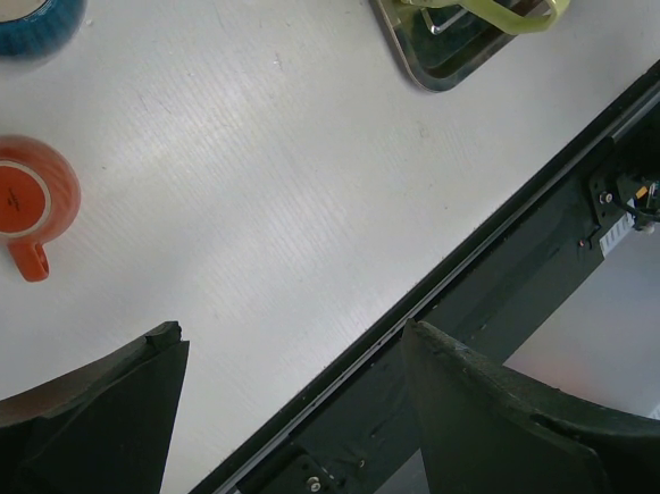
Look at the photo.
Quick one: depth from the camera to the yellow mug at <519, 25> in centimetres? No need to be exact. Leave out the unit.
31

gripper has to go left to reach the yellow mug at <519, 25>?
No.

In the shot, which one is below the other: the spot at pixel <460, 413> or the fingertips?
The spot at pixel <460, 413>.

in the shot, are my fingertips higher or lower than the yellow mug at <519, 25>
Lower.

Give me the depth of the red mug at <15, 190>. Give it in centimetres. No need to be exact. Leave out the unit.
22

